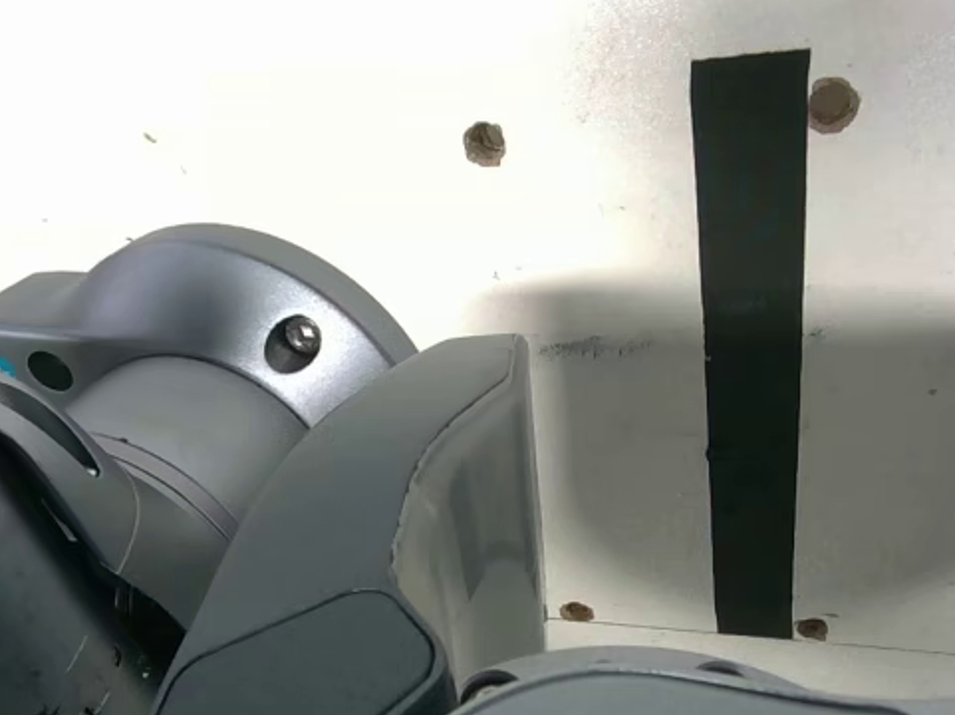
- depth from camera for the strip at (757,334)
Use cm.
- The camera is 16.3 cm from the strip at (757,334).
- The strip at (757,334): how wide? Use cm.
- 1.9 cm wide.
